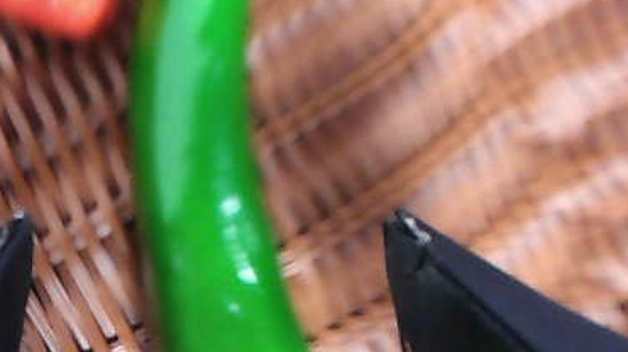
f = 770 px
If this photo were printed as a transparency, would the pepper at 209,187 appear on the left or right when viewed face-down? right
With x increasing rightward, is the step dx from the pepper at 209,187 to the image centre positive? yes
